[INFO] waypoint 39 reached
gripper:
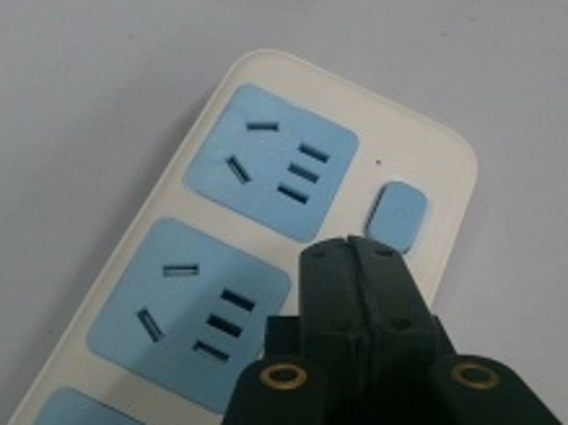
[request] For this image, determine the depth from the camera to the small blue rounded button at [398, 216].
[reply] 5.3 inches
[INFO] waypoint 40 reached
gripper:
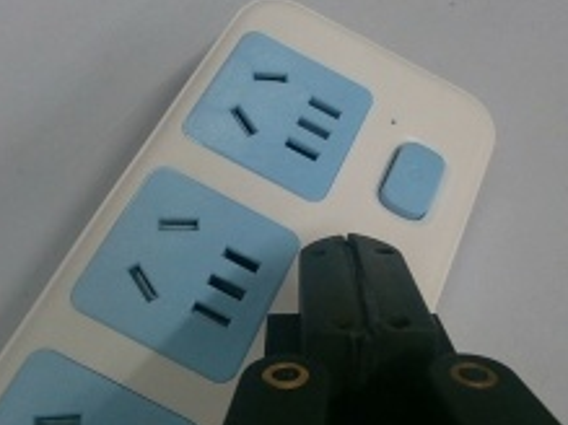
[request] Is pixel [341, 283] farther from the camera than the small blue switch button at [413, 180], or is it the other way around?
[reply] the small blue switch button at [413, 180]
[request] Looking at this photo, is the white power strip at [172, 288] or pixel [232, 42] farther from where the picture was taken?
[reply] pixel [232, 42]
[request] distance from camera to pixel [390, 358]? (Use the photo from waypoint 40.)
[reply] 2.9 inches
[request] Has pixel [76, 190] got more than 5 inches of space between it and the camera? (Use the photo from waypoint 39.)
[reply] yep
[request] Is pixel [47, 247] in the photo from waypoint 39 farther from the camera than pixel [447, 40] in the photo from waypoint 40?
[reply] nope
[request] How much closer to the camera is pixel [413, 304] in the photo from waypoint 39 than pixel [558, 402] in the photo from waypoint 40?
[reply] 2.3 inches
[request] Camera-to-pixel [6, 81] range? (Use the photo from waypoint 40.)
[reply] 6.0 inches
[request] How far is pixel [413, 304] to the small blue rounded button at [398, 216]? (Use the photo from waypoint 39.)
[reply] 2.1 inches
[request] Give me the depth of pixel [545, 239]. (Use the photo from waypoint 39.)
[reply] 6.7 inches
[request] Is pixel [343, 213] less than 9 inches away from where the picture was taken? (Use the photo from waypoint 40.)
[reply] yep
